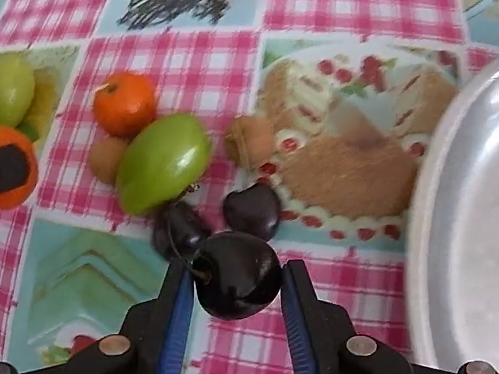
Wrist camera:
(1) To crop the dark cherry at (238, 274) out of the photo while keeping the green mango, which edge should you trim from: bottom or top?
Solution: bottom
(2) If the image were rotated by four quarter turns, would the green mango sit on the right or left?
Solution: left
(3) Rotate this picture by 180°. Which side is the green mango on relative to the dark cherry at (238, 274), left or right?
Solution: right
